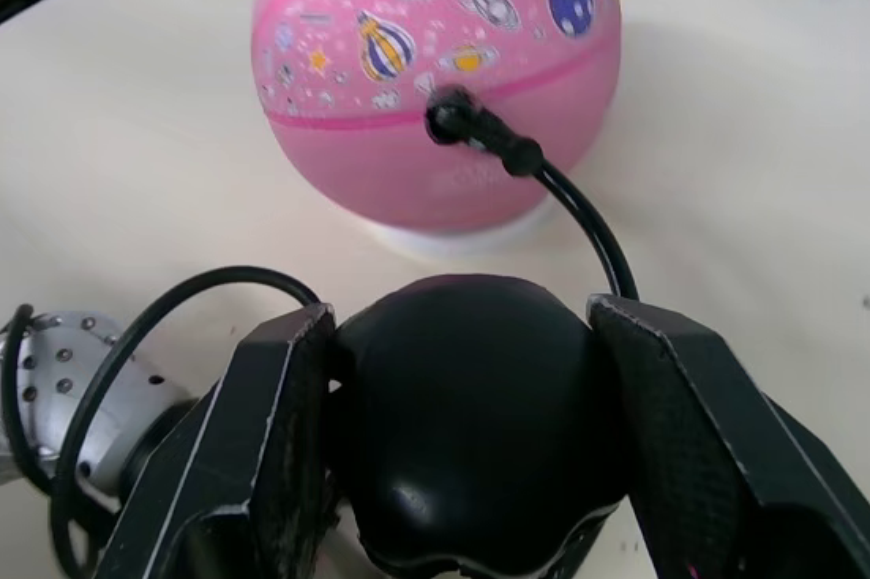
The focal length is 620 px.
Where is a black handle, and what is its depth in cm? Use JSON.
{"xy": [474, 437], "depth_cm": 7.7}
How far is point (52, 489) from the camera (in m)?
0.212
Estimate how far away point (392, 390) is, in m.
0.083
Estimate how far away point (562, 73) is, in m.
0.258
